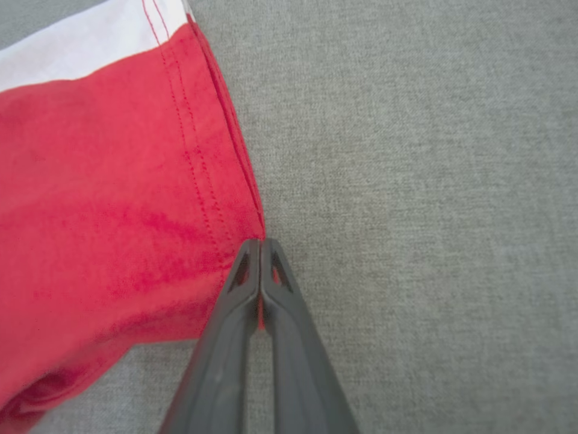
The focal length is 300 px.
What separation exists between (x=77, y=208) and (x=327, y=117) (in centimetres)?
10.3

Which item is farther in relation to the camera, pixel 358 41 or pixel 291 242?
pixel 358 41

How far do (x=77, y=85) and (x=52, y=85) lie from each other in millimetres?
15

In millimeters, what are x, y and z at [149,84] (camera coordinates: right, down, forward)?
(-61, -57, 123)

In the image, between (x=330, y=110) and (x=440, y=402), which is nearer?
(x=440, y=402)

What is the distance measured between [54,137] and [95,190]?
0.125 feet

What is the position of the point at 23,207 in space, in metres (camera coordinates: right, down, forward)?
(-0.111, -0.004, 0.113)

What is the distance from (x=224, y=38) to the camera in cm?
13.1

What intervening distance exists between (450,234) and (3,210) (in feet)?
0.571

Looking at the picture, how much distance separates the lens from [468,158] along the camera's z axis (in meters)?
0.104

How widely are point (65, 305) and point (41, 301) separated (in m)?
0.011

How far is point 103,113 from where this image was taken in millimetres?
122

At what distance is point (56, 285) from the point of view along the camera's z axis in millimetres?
103

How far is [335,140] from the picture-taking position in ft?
0.359

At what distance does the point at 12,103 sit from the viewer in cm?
12.8

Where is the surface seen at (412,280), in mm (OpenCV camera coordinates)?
(38, 20, 95)

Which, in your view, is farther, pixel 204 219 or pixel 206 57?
pixel 206 57

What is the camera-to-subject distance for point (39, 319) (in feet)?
0.327

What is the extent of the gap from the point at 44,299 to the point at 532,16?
22.2 centimetres

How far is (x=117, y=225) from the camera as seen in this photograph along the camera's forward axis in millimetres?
106

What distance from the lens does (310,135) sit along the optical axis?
11.1cm
